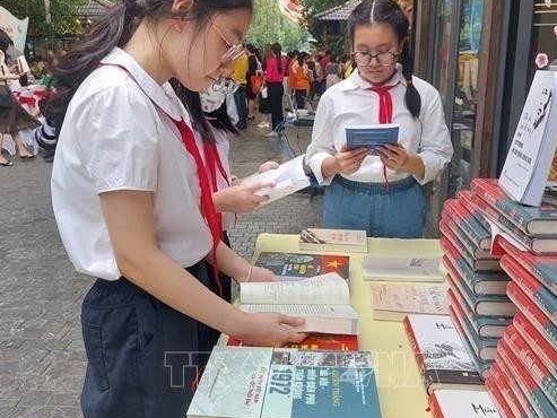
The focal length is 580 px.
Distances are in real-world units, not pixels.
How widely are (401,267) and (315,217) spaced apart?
3973mm

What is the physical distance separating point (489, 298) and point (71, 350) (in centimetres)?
267

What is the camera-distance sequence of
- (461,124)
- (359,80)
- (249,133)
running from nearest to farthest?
(359,80) < (461,124) < (249,133)

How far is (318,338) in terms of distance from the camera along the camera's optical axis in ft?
4.34

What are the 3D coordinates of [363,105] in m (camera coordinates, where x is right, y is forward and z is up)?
(0.32, 2.17, 0.39)

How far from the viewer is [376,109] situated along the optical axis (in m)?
2.16

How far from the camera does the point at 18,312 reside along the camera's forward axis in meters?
3.73

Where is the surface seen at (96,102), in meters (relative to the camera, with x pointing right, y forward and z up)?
(-0.33, 1.07, 0.20)

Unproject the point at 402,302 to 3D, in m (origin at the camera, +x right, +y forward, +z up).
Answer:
(0.33, 1.55, -0.25)

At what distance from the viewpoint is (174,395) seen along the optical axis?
127 centimetres

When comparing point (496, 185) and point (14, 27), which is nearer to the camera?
point (496, 185)

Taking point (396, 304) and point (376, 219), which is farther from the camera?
point (376, 219)

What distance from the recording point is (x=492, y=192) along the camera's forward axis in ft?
3.86

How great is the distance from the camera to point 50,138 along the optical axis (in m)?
2.07

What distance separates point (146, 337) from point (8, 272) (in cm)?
359

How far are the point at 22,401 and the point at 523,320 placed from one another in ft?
8.32

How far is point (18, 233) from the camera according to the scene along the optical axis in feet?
17.3

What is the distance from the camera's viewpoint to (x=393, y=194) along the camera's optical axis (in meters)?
2.19

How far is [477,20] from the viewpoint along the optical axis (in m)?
3.47

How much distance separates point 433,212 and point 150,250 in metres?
4.16

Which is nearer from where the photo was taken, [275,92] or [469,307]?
[469,307]

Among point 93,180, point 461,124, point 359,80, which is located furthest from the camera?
point 461,124

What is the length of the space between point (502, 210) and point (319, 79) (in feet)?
55.0
